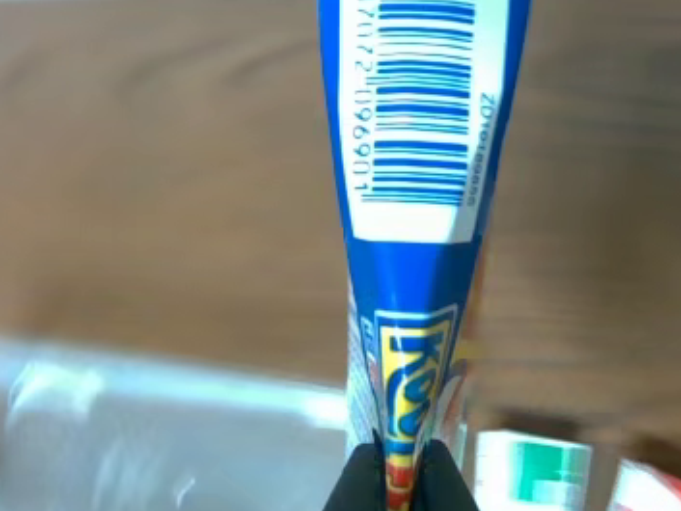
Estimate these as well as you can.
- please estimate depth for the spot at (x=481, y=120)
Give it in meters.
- 0.076 m
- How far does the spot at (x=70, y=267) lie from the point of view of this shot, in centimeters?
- 48.7 cm
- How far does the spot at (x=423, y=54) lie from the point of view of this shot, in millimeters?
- 76 mm
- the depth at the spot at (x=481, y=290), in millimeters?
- 401 mm
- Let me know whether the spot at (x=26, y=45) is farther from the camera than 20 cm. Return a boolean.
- true
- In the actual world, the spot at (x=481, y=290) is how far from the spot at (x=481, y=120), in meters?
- 0.336 m
